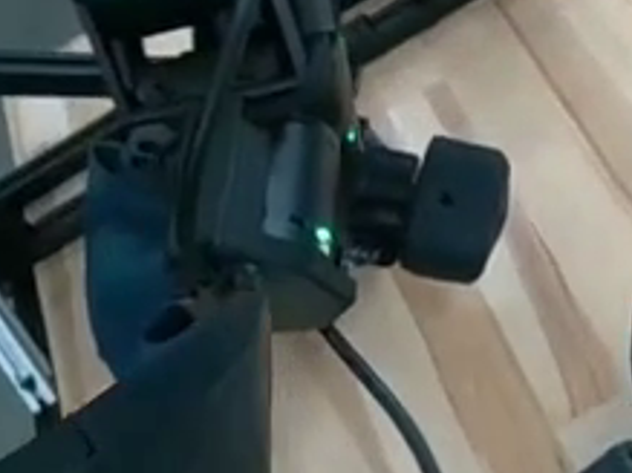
<question>What's the distance to the point at 316,304 from the camera position?</question>
<answer>13.3 inches</answer>
<question>camera-to-point at 480,119 minus camera-to-point at 483,402?</question>
<answer>3.0 inches</answer>
<question>Camera-to-point at 506,122 range?</question>
<answer>22.4 inches</answer>
